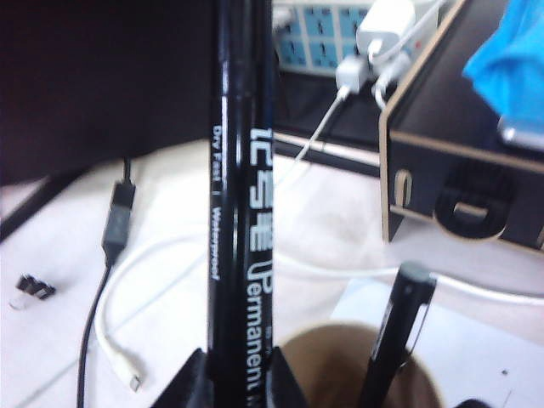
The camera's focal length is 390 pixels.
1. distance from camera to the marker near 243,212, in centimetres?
9.1
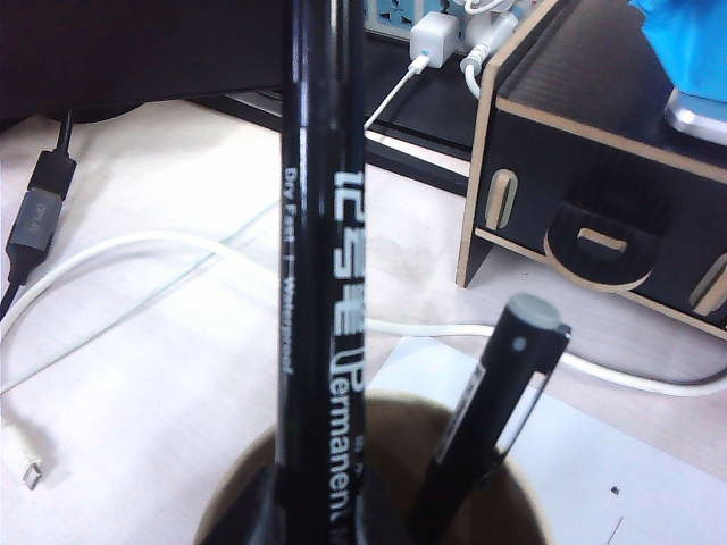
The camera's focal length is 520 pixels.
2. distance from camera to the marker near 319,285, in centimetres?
9.1
